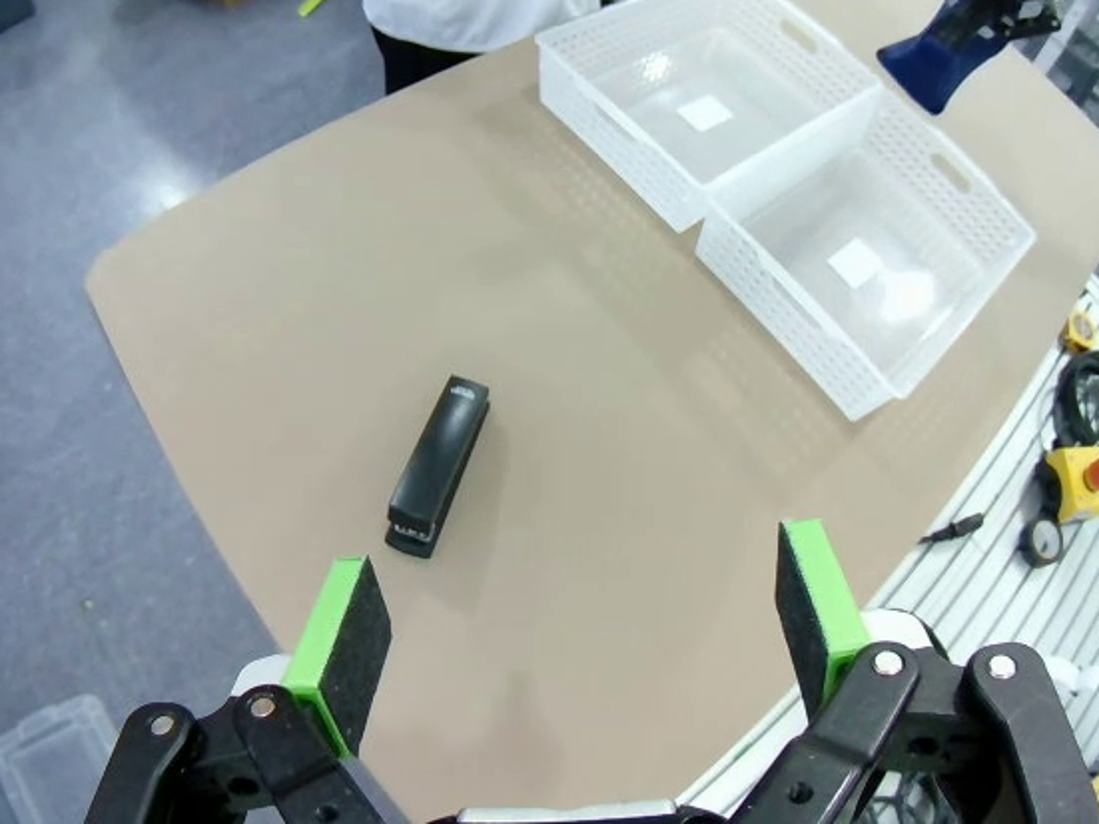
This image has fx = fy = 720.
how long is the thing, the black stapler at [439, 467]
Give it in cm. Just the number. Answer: 12.2
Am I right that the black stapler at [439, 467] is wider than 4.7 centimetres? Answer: No
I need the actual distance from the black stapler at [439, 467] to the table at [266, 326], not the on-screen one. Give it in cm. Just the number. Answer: 19.2
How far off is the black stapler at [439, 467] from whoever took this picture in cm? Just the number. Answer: 44.3
